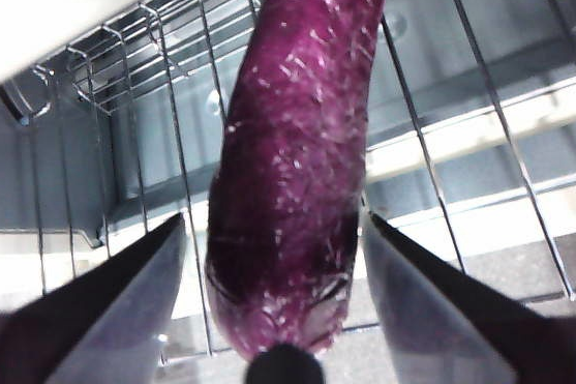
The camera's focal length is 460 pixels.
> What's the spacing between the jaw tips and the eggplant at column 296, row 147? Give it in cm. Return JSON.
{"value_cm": 3.7}
